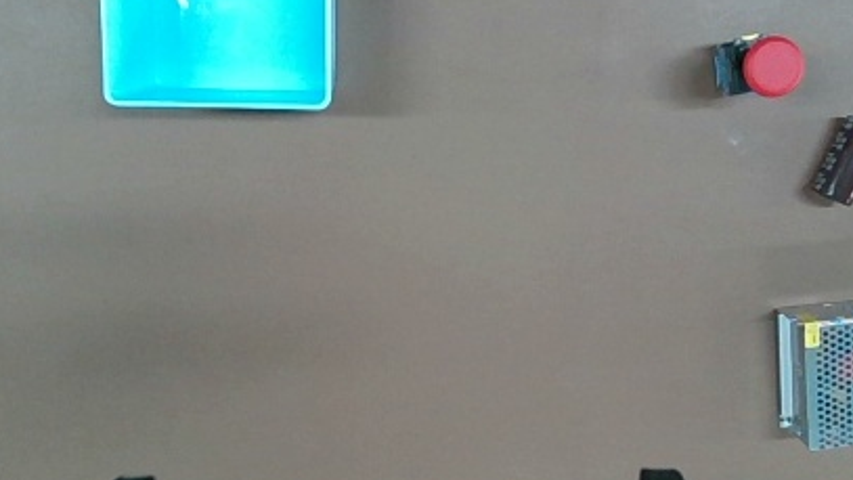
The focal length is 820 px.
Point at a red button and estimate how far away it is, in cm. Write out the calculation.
Location: (772, 66)
Endpoints: (742, 67), (803, 67)
Size in the image = 803 - 742 = 61 px
Physical size ~ 3.8 cm
Depth = focal length * physical size / size in the image = 820 * 3.8 / 61 = 51.1 cm
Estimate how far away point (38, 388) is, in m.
0.609
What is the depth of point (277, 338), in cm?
60.8
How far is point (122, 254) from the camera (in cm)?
59.6
